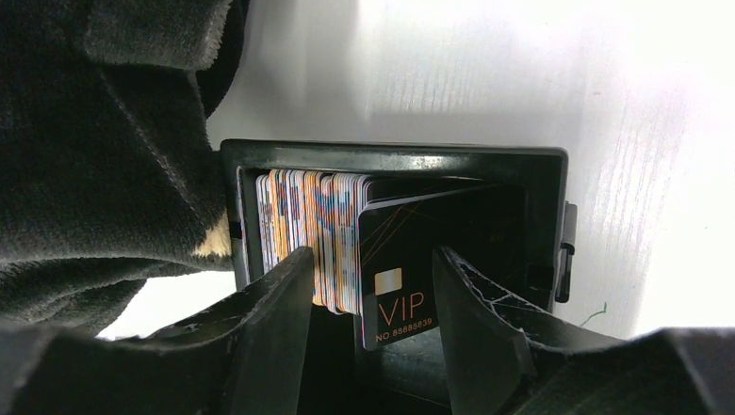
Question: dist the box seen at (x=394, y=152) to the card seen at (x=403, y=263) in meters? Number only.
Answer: 0.037

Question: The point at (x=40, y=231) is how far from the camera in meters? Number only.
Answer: 0.129

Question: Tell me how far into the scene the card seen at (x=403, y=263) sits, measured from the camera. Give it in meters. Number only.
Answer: 0.137

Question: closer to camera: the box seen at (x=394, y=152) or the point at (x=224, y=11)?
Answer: box seen at (x=394, y=152)

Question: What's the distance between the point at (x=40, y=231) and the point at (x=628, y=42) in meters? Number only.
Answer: 0.214

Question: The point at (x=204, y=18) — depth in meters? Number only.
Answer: 0.148

